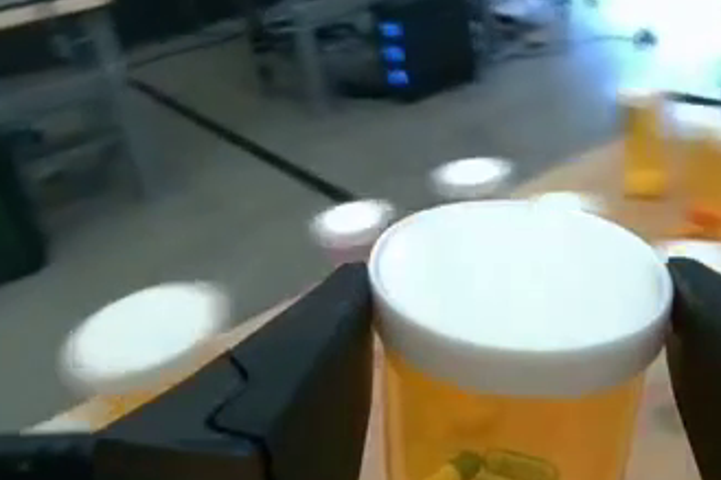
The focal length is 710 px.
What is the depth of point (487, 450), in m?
0.090
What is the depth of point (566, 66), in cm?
353.1
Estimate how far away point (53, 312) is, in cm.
211.5
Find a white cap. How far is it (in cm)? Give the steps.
Position in the image: (520, 286)
Endpoints: (378, 298), (671, 298)
Span in pixels = 671 - 378 = 293 px
Actual span ≈ 4.0 cm
Distance = focal length · actual span / span in pixels = 710 · 4.0 / 293 = 9.7 cm
